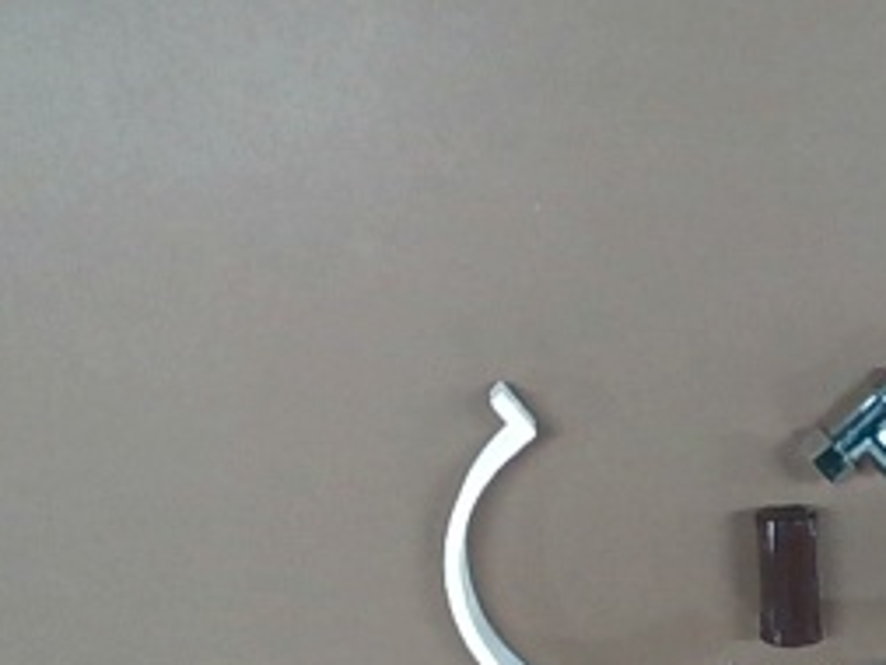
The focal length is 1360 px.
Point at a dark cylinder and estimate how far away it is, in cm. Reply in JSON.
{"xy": [782, 526], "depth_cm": 61.1}
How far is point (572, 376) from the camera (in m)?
0.632
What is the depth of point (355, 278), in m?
0.630
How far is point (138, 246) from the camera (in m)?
0.634
